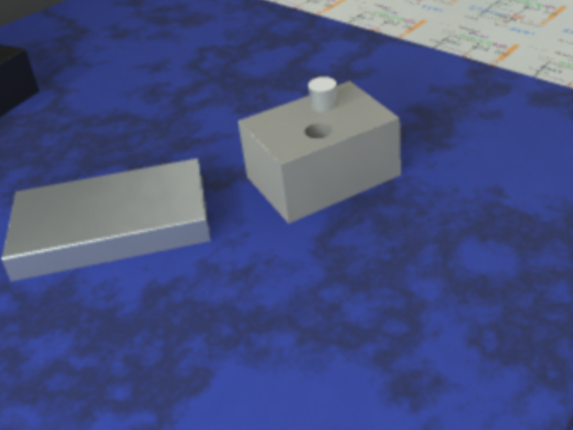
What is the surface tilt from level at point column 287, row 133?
0 degrees

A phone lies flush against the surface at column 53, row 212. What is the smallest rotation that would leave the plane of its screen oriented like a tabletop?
0 degrees

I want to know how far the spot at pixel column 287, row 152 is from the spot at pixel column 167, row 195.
112 mm

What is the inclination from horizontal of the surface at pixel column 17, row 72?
90 degrees

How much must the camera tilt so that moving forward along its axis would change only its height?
51 degrees

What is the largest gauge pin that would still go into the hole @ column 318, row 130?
24 mm

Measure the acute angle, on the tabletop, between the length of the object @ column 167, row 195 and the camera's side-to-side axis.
10 degrees

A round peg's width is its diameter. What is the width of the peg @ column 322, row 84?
24 mm

